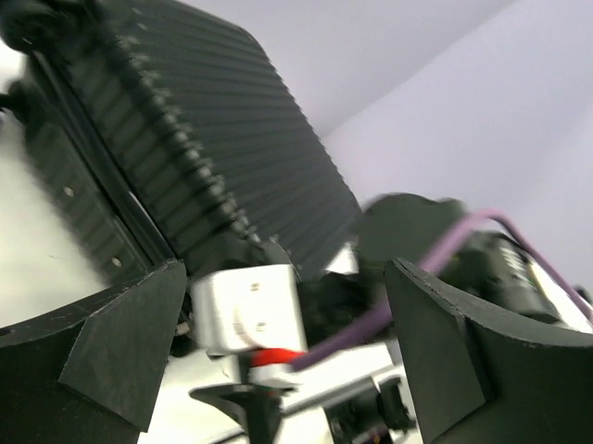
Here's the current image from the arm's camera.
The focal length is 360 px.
Distance, the ribbed shell near (185, 139) to the point at (477, 242) in cm?

Around 25.6 cm

Please tell me the depth of the ribbed shell near (185, 139) as seen from the camera. Use cm.

Around 33.4 cm

Looking at this photo, what's the depth of the point at (66, 92) in cm?

Around 35.0 cm

How far does the point at (544, 249) lie from the point of view of this shot in cm?

Around 78.4 cm

What's the camera's distance to the point at (477, 242) in cm?

Around 20.3 cm

Say whether the point at (270, 37) sits closer to the lens than the point at (30, 142) does. Write 1 for yes and 0 for no.

0

how far past the point at (240, 15) is the point at (321, 53), depth-wise
Use cm.

Around 14.8 cm

